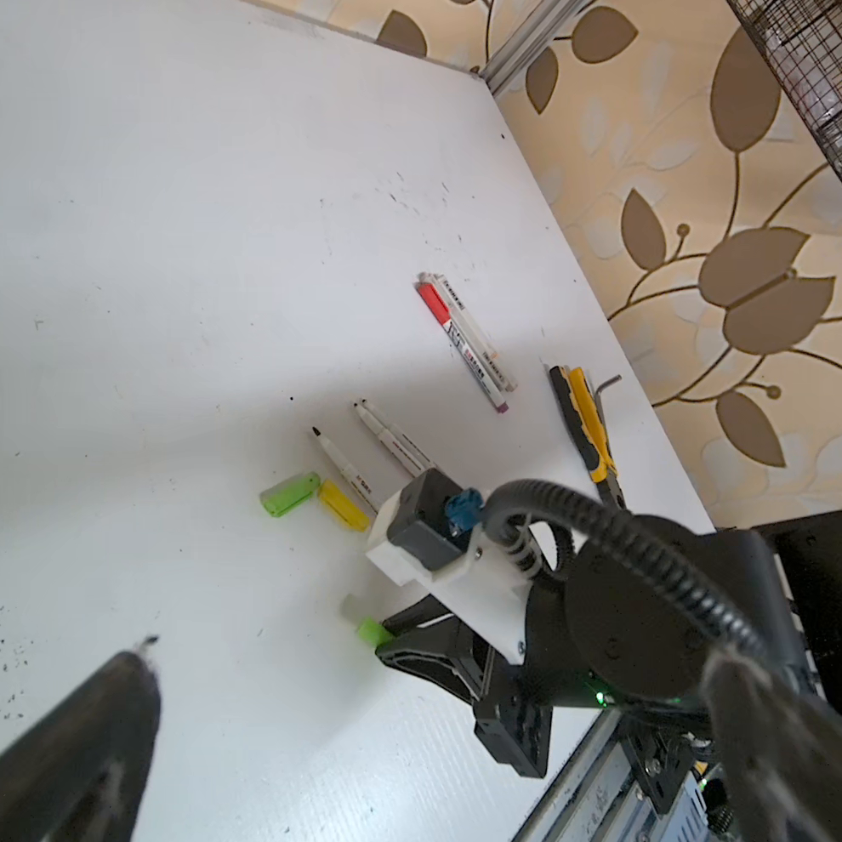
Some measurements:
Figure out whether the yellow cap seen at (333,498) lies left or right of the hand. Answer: Left, as far as I can tell.
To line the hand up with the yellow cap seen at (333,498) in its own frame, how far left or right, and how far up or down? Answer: Shift 2.7 inches left and 6.6 inches down.
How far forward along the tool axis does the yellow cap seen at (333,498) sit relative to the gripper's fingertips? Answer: It's 9.8 inches.
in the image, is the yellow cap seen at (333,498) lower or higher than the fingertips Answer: The yellow cap seen at (333,498) is higher in the image.
